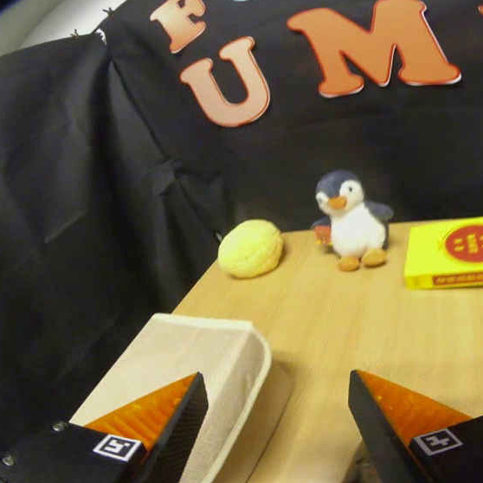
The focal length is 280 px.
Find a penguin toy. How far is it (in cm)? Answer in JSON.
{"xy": [356, 221], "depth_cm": 57.2}
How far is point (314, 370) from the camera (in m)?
0.427
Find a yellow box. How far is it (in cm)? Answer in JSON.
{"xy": [471, 251], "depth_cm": 43.1}
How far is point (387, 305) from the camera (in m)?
0.479
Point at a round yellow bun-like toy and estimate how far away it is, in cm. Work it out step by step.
Position in the image: (252, 244)
Edge pixels: (219, 248), (282, 248)
Size in pixels = 282 - 219 = 63 px
Actual size ≈ 15.3 cm
Depth = focal length · actual size / size in pixels = 280 · 15.3 / 63 = 68.0 cm
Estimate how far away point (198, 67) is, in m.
0.649
